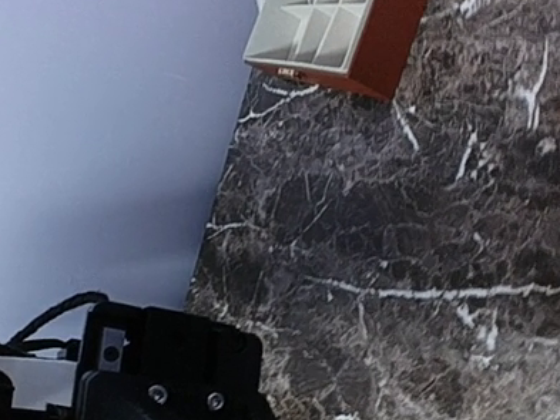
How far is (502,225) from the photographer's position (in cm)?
32.4

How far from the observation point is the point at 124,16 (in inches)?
26.03

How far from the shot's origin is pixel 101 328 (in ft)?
0.571

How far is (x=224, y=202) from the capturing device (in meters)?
0.687

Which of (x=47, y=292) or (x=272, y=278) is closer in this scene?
(x=272, y=278)

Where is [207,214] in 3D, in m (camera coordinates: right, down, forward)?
(-0.115, 0.007, 0.769)

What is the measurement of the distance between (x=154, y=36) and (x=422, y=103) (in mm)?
447

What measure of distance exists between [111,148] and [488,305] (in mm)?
553

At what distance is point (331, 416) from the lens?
0.408 metres

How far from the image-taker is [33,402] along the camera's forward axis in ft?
0.487

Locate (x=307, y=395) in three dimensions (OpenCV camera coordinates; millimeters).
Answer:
(29, 174, 440)

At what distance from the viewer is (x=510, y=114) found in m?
0.336

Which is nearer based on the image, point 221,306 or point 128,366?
point 128,366

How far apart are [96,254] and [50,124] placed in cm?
20.2

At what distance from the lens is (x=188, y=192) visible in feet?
2.451

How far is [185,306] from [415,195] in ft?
1.404

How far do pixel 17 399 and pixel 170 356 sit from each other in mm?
59

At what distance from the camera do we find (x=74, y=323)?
0.655 meters

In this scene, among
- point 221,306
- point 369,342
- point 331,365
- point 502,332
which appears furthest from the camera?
point 221,306

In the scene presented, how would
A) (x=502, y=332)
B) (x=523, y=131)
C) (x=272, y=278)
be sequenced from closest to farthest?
(x=502, y=332)
(x=523, y=131)
(x=272, y=278)

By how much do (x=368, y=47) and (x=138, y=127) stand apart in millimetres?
398

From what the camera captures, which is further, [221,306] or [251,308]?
[221,306]

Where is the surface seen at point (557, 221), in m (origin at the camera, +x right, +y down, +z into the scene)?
(0.184, 0.006, 0.288)
